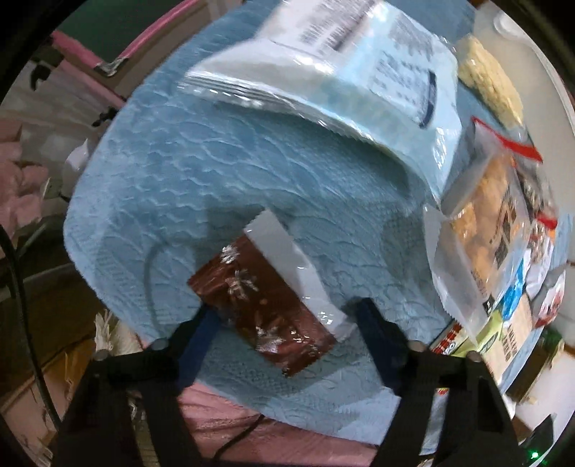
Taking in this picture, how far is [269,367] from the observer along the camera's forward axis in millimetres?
119

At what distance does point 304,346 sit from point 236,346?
0.04 meters

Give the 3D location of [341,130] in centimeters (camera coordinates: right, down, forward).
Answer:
(2.4, -4.8, 8.3)

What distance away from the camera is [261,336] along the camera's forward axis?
105 mm

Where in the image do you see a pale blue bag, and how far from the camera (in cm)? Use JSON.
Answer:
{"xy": [359, 79], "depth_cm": 6.6}

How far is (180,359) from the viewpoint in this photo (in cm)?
6.4

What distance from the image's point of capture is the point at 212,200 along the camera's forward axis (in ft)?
0.34

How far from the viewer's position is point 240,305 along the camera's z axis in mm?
103

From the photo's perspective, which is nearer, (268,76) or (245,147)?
(268,76)

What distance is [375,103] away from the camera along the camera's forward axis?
0.225 ft

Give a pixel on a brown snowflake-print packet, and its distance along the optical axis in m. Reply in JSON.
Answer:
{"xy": [259, 298], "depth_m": 0.103}

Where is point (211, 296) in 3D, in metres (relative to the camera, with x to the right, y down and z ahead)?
(-0.036, 0.025, 0.102)

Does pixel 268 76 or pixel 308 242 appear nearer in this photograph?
pixel 268 76

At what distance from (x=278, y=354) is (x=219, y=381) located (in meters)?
0.05

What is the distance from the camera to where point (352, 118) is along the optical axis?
0.08m

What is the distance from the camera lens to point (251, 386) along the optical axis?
12.1 centimetres

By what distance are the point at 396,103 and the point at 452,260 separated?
0.08m

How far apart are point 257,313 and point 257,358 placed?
0.121 feet
